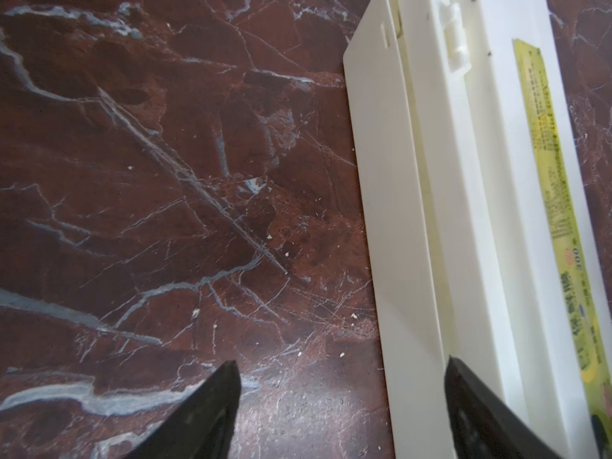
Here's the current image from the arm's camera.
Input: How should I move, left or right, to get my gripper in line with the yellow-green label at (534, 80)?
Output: right
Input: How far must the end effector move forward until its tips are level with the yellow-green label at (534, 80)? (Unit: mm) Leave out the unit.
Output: 89
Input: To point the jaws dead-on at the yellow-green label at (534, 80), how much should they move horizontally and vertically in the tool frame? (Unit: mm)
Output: 100 to the right; 90 up
